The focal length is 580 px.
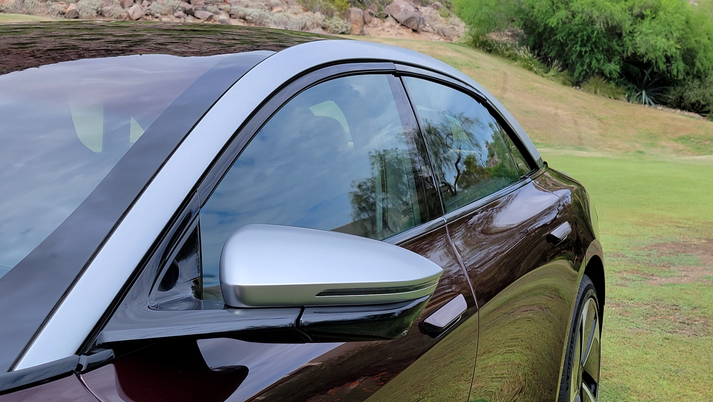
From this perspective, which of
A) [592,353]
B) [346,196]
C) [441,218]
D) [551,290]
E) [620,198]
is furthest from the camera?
[620,198]

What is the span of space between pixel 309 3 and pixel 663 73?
17.9 m

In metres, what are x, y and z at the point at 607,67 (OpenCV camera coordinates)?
(11.59, -6.15, 26.91)

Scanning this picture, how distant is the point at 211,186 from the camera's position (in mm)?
1035

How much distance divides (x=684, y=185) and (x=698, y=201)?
6.04ft

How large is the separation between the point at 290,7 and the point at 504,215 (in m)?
29.8

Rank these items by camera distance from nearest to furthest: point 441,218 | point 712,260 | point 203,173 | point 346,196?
point 203,173 → point 346,196 → point 441,218 → point 712,260

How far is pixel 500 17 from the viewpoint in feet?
96.9

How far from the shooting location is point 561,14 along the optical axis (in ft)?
87.1

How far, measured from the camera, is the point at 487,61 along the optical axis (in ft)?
80.6

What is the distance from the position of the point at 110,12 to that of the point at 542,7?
62.3 feet

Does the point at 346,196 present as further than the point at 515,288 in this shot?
No

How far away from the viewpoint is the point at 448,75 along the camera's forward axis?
2086mm

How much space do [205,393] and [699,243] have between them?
308 inches

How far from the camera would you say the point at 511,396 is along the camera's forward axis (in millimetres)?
1819

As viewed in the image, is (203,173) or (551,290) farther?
(551,290)

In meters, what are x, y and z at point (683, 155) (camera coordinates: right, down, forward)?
(10.82, -1.50, 19.31)

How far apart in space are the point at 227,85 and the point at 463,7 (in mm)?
31926

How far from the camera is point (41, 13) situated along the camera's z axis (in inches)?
862

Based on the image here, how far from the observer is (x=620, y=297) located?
5.03m

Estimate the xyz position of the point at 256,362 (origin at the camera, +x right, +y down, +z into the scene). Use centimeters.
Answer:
(-16, 26, 94)

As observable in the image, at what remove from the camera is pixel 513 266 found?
5.94 feet

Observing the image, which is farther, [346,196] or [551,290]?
[551,290]
